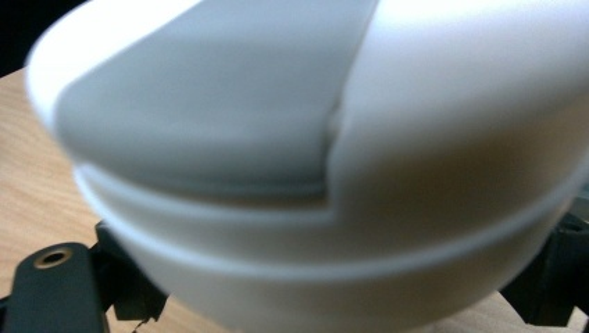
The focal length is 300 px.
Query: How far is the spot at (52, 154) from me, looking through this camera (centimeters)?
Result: Roughly 22.8 centimeters.
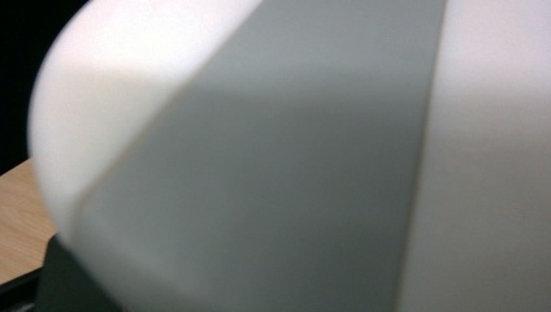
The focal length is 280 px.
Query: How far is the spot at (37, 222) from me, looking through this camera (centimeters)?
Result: Roughly 31.8 centimeters.
